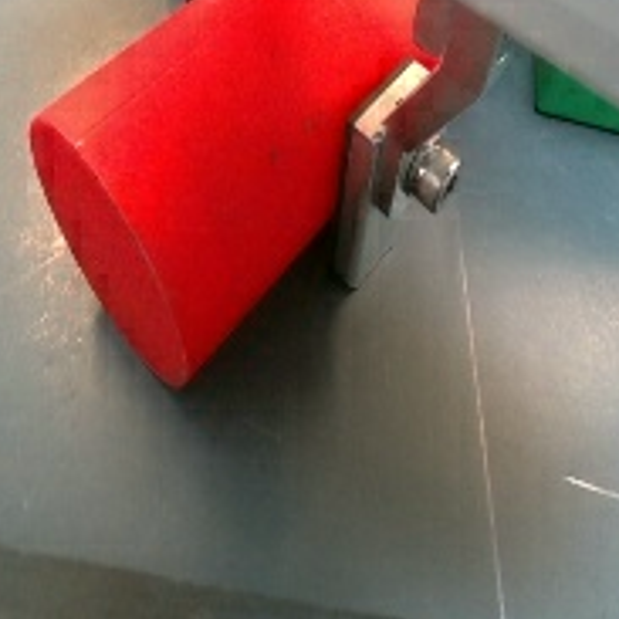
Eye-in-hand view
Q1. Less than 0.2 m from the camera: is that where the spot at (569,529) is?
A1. yes

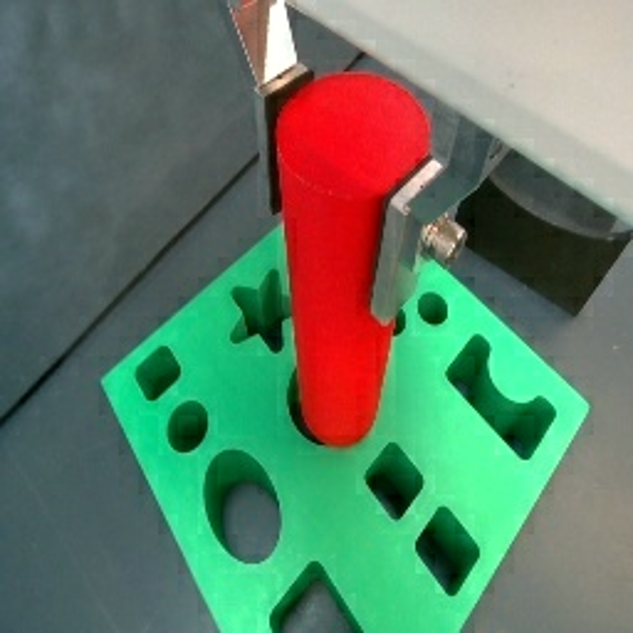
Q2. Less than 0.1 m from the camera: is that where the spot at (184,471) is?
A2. no

